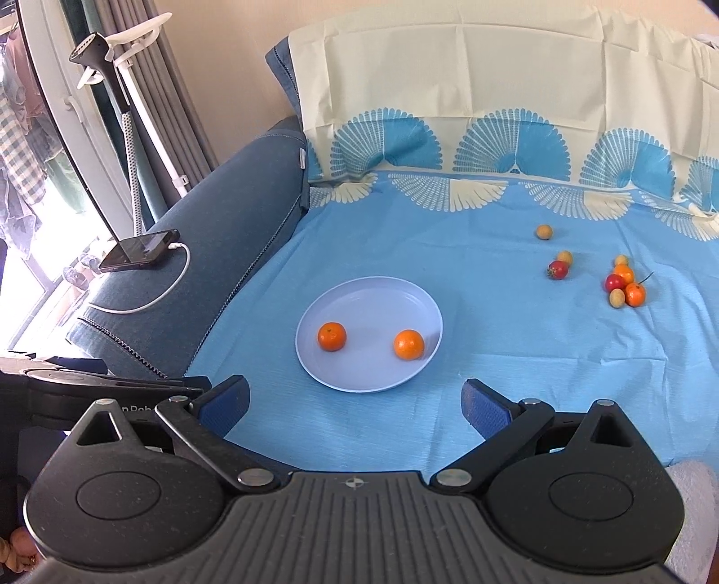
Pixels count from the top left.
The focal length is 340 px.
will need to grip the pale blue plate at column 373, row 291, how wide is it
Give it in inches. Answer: approx. 7.8in
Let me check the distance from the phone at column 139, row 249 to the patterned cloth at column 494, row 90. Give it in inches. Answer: approx. 28.6in
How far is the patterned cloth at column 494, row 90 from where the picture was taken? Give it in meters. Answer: approx. 0.556m
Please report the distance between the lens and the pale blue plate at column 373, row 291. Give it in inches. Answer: approx. 19.9in
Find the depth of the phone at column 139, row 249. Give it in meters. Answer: approx. 0.443m
